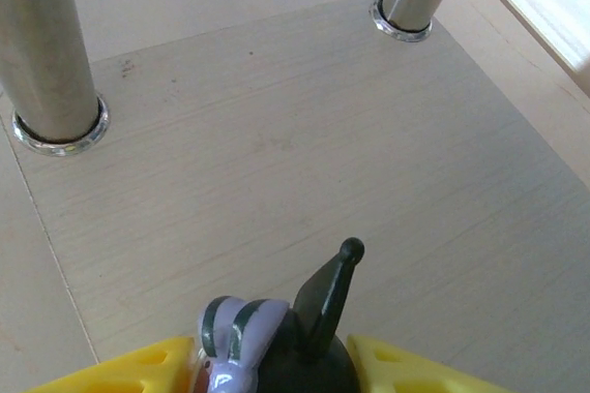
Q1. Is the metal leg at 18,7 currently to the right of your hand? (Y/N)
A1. N

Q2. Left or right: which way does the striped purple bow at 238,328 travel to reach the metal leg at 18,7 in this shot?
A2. left

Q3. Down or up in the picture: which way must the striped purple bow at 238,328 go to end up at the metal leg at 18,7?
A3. up

